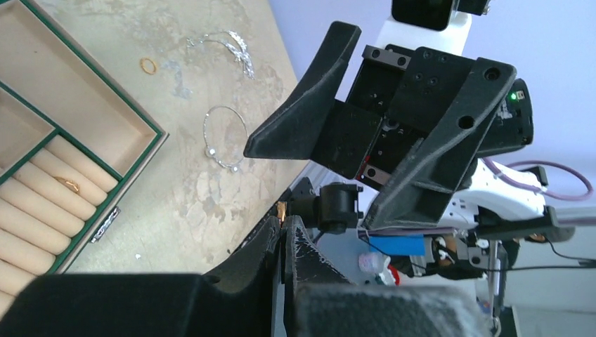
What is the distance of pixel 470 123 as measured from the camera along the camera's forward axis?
160 mm

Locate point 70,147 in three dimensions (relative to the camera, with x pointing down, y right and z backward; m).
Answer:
(-0.021, -0.196, -0.253)

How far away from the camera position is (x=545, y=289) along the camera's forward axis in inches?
100.33

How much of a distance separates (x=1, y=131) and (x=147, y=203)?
0.157 meters

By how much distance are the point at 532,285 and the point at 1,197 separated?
3380 millimetres

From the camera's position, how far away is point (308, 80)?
0.644ft

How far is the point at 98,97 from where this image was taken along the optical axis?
0.955 feet

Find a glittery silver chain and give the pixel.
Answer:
(228, 45)

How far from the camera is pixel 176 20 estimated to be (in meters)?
0.440

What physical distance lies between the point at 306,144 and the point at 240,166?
319mm

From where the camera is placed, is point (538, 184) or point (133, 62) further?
point (538, 184)

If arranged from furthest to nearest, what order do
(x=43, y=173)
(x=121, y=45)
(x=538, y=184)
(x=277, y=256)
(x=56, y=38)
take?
(x=538, y=184) → (x=121, y=45) → (x=56, y=38) → (x=43, y=173) → (x=277, y=256)

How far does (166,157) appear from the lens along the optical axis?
1.297 feet

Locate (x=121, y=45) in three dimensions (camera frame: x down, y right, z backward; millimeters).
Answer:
(-152, -219, -361)

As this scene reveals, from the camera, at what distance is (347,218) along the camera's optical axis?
51.6 cm

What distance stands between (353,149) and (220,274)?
159 mm

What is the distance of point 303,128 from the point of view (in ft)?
0.663

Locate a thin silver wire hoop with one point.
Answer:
[225,137]

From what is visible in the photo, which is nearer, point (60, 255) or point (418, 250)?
point (60, 255)
